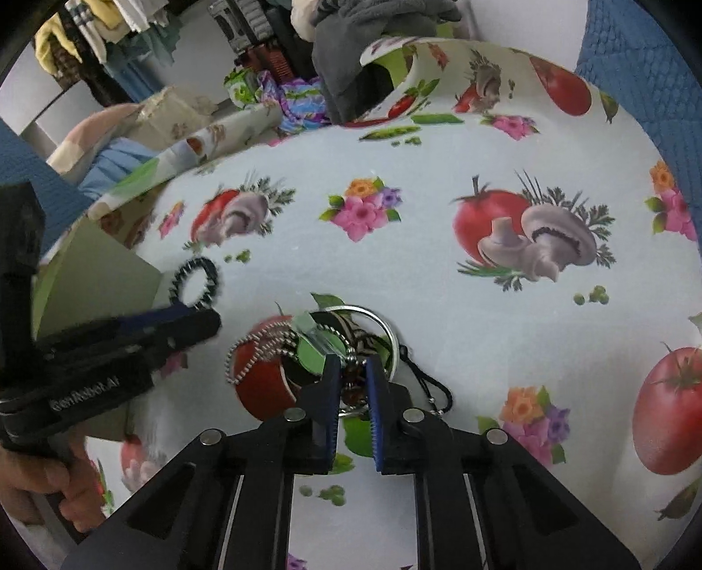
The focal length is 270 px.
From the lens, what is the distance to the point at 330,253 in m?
0.177

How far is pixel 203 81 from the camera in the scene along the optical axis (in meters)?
1.543

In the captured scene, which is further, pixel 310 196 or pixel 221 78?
pixel 221 78

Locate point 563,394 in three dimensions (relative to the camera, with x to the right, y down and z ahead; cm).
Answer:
(11.0, 5.6, 10.0)

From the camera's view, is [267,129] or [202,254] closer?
[202,254]

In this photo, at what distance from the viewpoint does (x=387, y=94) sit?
53.0 cm

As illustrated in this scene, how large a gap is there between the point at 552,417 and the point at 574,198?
148 millimetres

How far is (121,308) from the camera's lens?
0.181 m

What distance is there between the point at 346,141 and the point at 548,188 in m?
0.177

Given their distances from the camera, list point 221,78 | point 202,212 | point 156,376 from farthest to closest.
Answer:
1. point 221,78
2. point 202,212
3. point 156,376

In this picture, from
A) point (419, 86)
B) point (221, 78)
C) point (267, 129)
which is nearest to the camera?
point (419, 86)

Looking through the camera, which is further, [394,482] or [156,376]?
[156,376]

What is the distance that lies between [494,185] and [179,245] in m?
0.289

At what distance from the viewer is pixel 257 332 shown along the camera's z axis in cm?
16.4

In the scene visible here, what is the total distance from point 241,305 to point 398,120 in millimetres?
212

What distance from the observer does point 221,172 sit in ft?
0.906

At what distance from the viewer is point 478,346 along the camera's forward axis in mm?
127

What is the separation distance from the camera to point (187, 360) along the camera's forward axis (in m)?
0.170

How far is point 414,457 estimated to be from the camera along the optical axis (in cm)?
6.4

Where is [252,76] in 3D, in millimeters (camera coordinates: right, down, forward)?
(-486, -1038, 990)

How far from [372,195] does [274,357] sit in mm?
128

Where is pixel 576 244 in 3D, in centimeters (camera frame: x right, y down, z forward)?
(14.3, -2.7, 12.8)

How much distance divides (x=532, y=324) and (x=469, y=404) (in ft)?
0.180
